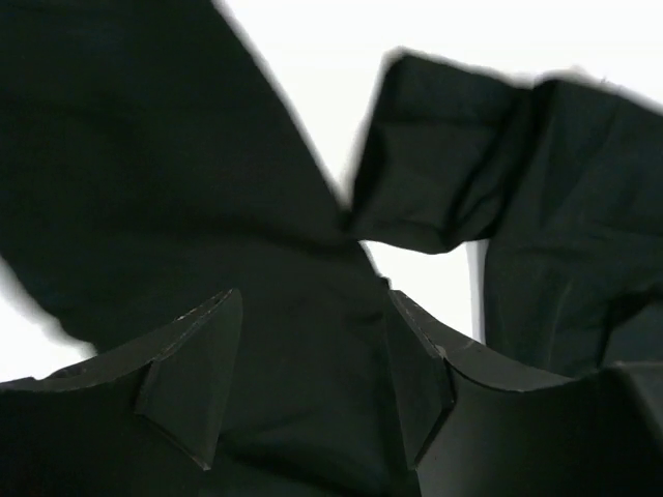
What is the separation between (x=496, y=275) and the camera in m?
0.332

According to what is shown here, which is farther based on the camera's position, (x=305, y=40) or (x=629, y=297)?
(x=629, y=297)

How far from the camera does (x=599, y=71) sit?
307 mm

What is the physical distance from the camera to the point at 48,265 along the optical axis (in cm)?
24.1

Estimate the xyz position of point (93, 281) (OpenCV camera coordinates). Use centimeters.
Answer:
(-15.0, 1.7, 25.0)

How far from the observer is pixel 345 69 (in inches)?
10.20

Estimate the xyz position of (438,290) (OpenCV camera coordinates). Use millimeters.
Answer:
(82, 29, 320)

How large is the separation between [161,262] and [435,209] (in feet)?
0.638

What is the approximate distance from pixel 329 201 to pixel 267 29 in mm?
111

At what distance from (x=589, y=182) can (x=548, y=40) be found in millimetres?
117

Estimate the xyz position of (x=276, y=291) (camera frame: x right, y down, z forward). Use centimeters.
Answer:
(-4.1, 2.6, 28.3)

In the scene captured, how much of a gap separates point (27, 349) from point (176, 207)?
5.06 inches

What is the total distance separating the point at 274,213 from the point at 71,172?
120 millimetres

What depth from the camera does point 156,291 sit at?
0.871 ft

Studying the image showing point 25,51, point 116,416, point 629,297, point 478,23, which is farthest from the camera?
point 629,297

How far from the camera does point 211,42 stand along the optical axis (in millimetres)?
236

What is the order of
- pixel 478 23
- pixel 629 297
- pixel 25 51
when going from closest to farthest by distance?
1. pixel 25 51
2. pixel 478 23
3. pixel 629 297

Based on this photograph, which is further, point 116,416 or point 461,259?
point 461,259

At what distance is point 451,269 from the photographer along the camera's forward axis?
0.319 metres

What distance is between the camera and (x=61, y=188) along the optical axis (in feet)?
0.770

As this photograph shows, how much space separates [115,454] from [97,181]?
219 millimetres

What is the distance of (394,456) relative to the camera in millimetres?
342

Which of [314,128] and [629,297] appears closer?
[314,128]
